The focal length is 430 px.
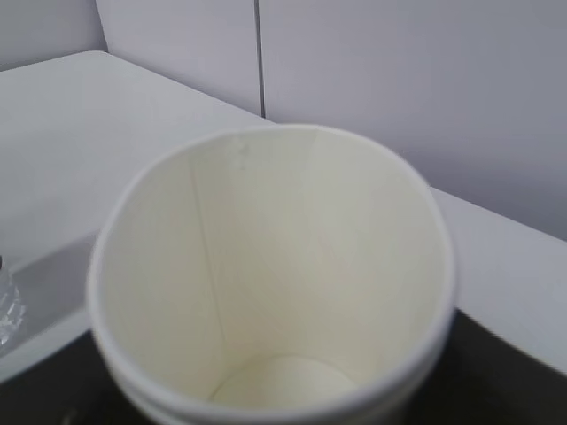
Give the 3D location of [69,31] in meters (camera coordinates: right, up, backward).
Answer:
(-0.343, 0.262, -0.696)

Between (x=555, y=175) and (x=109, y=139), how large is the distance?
390 millimetres

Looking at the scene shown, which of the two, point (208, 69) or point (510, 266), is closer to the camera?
point (510, 266)

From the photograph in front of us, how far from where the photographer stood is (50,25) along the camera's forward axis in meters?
0.677

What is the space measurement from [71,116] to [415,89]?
37.9cm

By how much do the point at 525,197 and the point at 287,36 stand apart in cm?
24.6

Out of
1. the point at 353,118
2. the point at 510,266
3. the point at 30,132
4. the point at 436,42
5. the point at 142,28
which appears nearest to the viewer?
the point at 510,266

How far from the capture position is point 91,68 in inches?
25.54

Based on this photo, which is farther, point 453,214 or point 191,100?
point 191,100

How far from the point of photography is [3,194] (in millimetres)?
367

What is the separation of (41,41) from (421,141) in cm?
62.1

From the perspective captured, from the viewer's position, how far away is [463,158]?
337mm

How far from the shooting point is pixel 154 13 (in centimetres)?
55.5

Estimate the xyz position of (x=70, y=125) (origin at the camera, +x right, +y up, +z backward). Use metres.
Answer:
(-0.235, 0.078, -0.479)

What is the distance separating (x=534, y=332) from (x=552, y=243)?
77 millimetres

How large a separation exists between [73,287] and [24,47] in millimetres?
567

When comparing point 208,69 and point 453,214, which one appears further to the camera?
point 208,69

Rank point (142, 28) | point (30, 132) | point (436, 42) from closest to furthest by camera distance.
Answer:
point (436, 42), point (30, 132), point (142, 28)

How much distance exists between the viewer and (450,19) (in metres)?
0.298

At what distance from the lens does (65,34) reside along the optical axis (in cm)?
69.5

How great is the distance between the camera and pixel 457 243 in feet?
0.898

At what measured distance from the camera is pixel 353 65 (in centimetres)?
37.1

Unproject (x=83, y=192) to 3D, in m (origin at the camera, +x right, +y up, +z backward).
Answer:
(-0.165, 0.003, -0.357)
